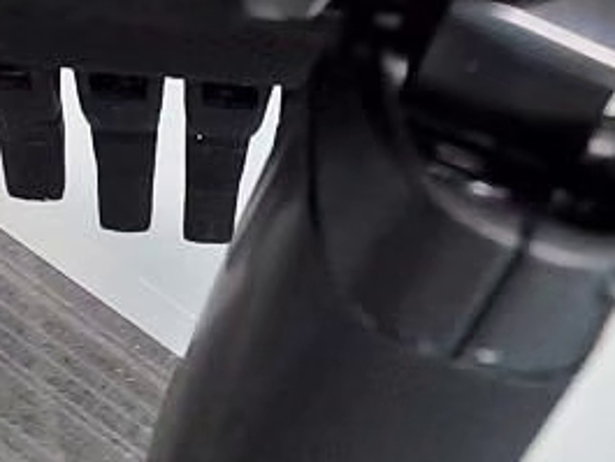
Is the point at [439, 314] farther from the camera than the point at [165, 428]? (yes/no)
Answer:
no
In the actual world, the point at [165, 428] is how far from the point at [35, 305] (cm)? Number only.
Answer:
60.3
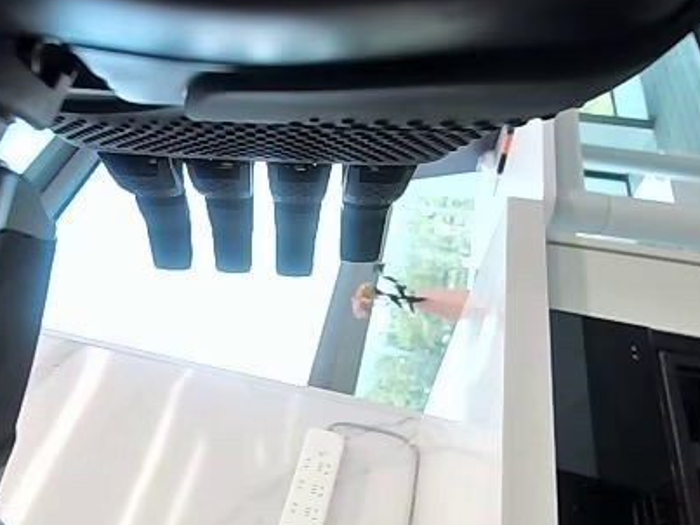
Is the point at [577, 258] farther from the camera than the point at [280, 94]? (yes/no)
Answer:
yes
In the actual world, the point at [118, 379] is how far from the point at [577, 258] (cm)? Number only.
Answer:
62.4
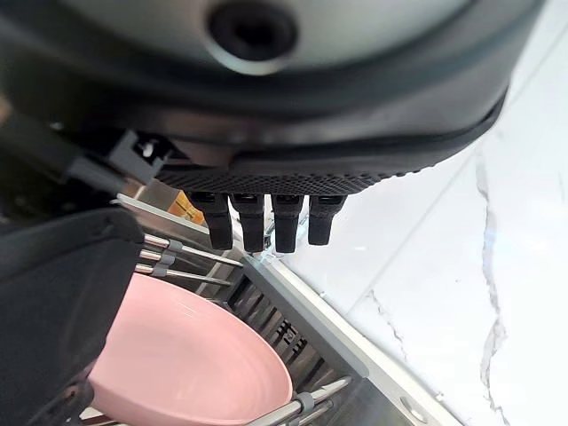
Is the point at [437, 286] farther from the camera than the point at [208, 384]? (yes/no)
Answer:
yes
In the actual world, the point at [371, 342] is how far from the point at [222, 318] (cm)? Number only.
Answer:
25.1
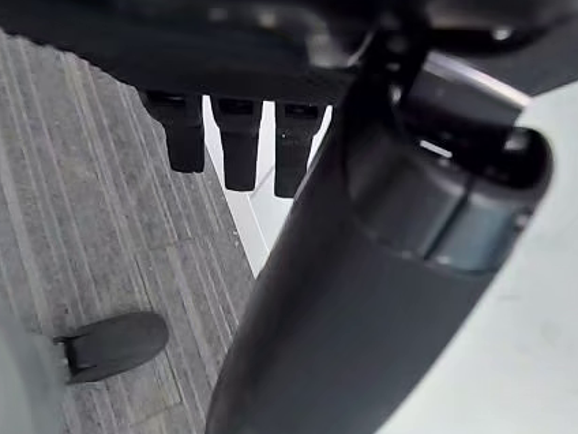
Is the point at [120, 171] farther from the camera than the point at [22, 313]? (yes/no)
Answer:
yes
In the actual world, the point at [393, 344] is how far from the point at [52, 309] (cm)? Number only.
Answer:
59.9
